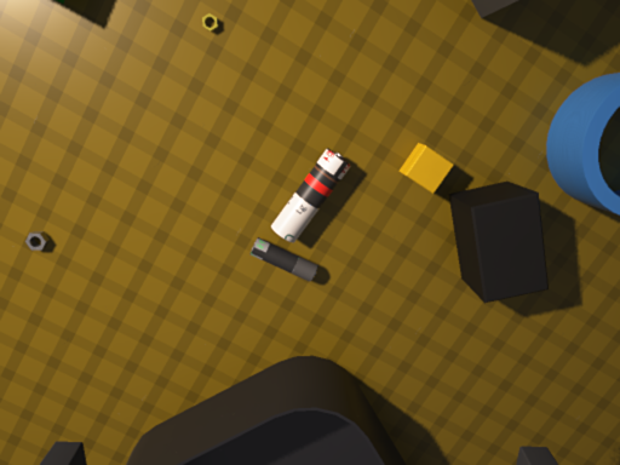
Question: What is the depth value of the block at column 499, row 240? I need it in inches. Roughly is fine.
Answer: approx. 13 inches

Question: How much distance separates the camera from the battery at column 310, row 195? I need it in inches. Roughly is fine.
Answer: approx. 14 inches

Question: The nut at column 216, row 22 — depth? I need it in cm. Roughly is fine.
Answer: approx. 33 centimetres

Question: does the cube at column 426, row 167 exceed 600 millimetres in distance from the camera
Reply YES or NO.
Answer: NO

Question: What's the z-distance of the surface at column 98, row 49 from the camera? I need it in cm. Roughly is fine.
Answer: approx. 34 centimetres

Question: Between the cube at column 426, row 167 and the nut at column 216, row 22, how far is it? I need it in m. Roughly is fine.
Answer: approx. 0.17 metres

